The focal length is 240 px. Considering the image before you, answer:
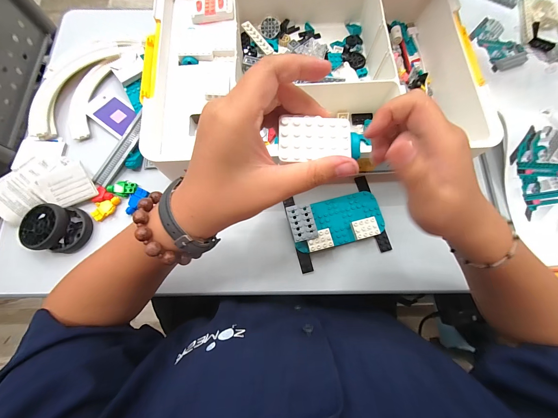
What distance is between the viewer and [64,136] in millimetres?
371

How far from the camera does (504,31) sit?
421 millimetres

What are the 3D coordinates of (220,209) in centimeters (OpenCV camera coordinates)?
(-3.7, 0.0, 15.0)

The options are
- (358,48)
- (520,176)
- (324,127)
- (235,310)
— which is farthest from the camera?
(358,48)

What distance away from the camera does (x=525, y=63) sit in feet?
1.332

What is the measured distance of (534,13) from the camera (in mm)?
426

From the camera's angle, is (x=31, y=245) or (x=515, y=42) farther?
(x=515, y=42)

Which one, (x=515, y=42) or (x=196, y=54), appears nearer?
(x=196, y=54)

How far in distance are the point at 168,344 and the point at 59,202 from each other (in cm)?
25.1

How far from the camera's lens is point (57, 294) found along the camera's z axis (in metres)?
0.215

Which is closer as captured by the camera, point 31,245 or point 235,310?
point 235,310

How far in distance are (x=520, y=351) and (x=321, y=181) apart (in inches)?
9.97

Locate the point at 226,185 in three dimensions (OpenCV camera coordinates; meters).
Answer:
(-0.031, -0.014, 0.144)

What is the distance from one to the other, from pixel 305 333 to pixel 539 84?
541mm

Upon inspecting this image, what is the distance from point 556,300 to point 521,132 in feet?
0.785

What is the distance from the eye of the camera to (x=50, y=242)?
302mm

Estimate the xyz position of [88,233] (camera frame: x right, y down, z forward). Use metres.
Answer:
(-0.253, 0.033, 0.321)

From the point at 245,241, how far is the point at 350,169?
21.7cm

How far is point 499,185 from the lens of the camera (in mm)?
354

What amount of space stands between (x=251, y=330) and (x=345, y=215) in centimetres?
19.0

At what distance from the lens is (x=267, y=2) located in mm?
398

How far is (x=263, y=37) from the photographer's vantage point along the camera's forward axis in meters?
0.399

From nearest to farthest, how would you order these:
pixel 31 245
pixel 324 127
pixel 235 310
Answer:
pixel 324 127, pixel 235 310, pixel 31 245
